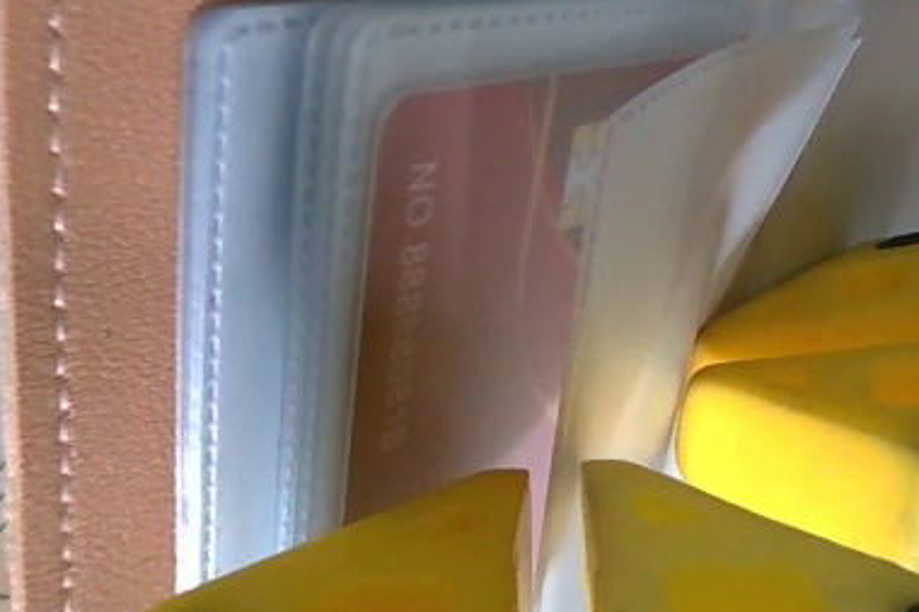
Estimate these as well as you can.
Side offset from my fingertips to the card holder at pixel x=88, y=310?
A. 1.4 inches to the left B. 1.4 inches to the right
A
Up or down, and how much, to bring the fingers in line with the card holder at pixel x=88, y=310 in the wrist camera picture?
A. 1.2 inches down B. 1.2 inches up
B
